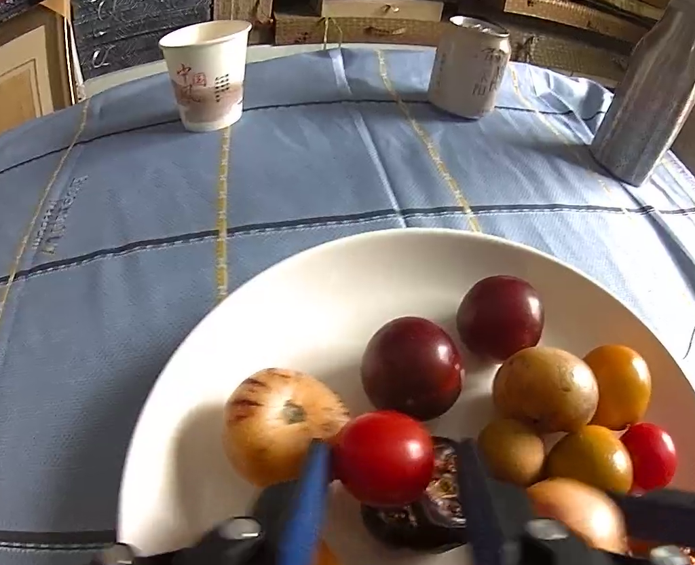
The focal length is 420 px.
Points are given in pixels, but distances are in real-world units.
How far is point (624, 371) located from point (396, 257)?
0.115 metres

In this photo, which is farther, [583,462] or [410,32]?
[410,32]

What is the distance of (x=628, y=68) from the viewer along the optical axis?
0.280 m

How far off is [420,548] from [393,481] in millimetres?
39

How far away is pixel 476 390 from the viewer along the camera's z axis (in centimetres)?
17.3

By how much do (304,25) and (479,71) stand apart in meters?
0.901

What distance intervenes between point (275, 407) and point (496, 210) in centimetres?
21.0

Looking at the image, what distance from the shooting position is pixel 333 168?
290 millimetres

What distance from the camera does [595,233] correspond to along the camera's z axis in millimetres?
270

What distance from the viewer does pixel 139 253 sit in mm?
229

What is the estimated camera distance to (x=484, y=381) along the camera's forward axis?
17.7 cm

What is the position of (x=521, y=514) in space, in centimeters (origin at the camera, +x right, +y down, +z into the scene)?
(3.7, 4.8, 7.3)

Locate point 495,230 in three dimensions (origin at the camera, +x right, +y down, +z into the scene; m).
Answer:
(0.094, -0.036, 0.258)

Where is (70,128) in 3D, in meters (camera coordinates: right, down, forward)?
(-0.281, -0.167, 0.335)

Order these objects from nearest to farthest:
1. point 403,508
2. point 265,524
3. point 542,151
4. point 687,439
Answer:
point 265,524 < point 403,508 < point 687,439 < point 542,151

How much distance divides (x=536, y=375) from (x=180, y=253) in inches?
7.73

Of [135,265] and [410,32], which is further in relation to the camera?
[410,32]

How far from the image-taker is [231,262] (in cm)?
22.6

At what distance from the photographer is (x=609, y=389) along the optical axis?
146 mm

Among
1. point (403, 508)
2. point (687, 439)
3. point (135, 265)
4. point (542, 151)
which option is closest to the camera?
point (403, 508)

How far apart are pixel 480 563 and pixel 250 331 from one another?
4.73 inches

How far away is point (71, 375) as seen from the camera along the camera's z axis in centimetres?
17.5

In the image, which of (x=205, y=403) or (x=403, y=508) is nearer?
(x=403, y=508)
